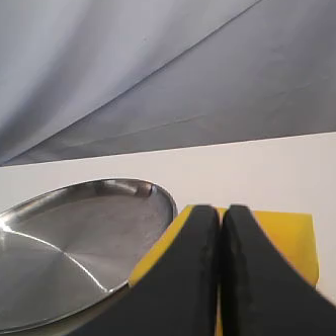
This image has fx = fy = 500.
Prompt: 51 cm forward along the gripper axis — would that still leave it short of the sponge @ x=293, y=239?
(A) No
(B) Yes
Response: A

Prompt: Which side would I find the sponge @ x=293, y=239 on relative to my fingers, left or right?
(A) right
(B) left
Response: A

